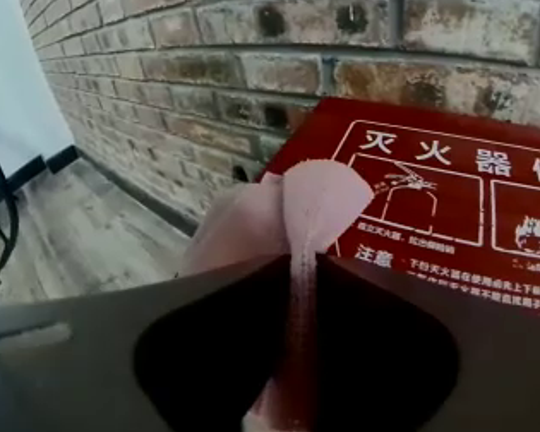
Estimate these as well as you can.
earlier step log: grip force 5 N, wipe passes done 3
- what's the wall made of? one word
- brick
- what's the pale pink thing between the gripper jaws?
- a soft piece of cloth
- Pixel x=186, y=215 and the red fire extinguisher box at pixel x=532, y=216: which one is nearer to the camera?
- the red fire extinguisher box at pixel x=532, y=216
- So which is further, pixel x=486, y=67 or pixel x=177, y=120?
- pixel x=177, y=120
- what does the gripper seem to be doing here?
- It seems to be wiping the red box with a cloth.
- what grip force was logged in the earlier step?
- The logged grip force was 5 N.
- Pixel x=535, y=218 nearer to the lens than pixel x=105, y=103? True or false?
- true
